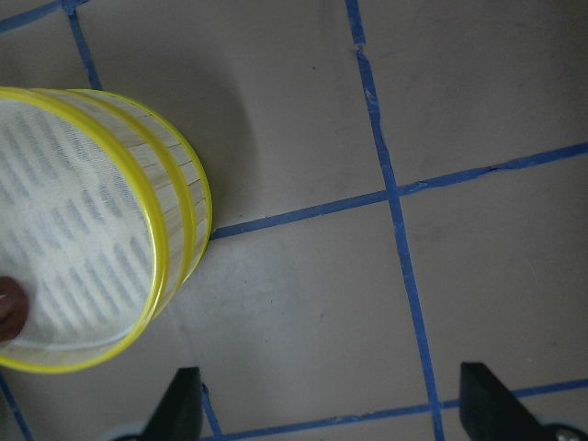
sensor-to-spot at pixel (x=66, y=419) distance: 0.509 m
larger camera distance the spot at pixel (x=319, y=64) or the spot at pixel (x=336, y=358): the spot at pixel (x=336, y=358)
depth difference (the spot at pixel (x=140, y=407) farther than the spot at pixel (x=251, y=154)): 0.091 m
